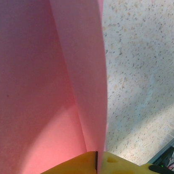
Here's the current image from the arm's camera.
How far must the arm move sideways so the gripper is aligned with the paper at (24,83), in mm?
Seen from the wrist camera, the paper at (24,83) is offset from the fingertips by 42 millimetres left.
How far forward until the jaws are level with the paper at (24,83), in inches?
Looking down the gripper's axis, the fingertips are behind the paper at (24,83) by 0.7 inches.
